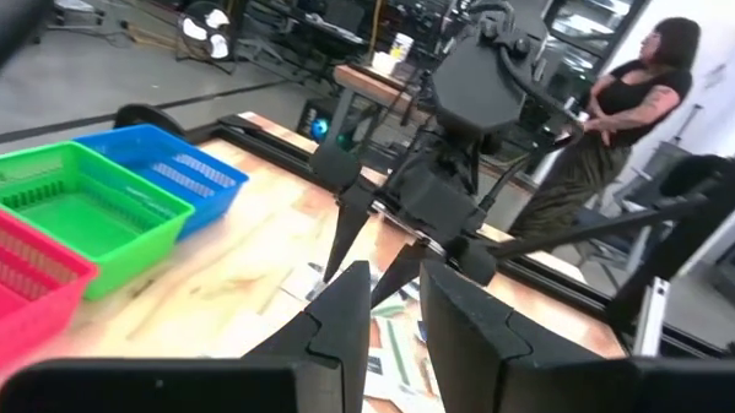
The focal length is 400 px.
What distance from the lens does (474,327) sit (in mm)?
69

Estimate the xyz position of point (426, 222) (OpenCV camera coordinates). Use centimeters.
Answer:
(4.3, 1.2, 29.6)

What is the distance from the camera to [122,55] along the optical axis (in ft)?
10.726

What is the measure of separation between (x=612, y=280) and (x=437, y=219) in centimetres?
275.4

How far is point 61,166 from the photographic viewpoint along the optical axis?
0.381m

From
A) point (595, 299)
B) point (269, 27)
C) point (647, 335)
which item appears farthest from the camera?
point (269, 27)

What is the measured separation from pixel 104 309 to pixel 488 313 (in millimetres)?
339

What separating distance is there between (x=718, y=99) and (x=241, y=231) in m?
4.488

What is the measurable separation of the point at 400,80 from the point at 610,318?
1.682 metres

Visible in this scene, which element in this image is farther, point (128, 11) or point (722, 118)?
point (128, 11)

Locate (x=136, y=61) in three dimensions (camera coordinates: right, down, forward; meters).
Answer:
(-1.940, -1.217, 3.298)

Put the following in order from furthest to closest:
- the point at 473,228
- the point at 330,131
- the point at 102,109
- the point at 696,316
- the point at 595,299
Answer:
the point at 696,316
the point at 102,109
the point at 330,131
the point at 595,299
the point at 473,228

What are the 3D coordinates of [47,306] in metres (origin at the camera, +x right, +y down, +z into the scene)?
(-0.202, 0.063, 0.243)

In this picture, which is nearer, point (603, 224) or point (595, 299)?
point (603, 224)

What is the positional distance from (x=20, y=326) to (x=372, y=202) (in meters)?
0.249

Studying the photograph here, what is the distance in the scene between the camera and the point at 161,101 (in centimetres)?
281.8

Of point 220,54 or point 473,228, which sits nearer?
point 473,228

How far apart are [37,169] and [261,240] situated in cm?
22.5

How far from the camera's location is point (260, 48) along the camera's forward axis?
15.621 ft

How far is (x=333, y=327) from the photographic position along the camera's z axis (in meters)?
0.067

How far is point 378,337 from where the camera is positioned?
1.336 feet

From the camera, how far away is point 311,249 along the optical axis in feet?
1.629

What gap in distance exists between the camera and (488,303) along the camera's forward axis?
0.255 ft
